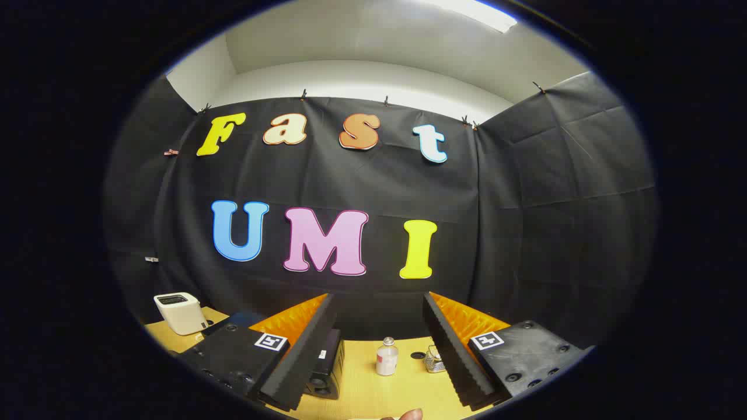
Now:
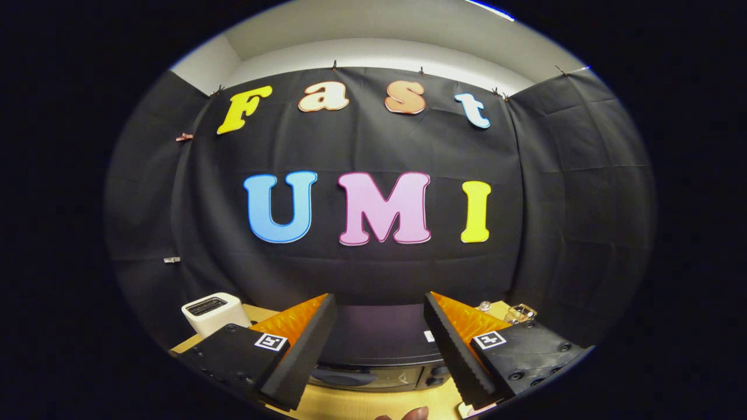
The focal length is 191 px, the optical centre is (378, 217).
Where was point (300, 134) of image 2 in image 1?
[260, 166]
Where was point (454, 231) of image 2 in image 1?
[393, 267]
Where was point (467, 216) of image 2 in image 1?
[407, 253]
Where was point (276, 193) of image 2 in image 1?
[235, 218]
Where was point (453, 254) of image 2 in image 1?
[391, 287]
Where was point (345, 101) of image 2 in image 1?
[303, 136]
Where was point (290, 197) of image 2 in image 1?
[246, 223]
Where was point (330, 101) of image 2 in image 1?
[290, 135]
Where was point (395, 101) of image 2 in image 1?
[349, 136]
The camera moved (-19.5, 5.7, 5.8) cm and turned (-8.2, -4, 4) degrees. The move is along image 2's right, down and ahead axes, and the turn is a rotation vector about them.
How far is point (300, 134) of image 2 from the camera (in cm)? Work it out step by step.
In image 1: (260, 166)
Lens distortion: too large to triangulate
Depth by eye ≈ 69.0 cm
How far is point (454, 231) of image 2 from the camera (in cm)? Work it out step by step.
In image 1: (393, 267)
Lens distortion: too large to triangulate
Depth by eye ≈ 76.4 cm
